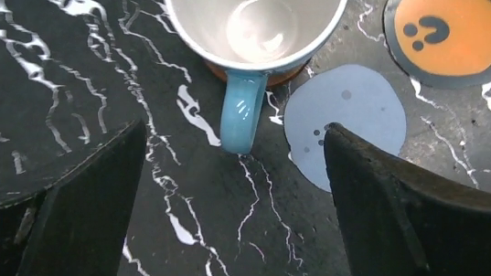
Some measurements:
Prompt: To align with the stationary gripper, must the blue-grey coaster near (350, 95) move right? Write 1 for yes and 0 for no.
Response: 0

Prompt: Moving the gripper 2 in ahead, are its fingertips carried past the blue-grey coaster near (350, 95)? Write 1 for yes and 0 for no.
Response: 0

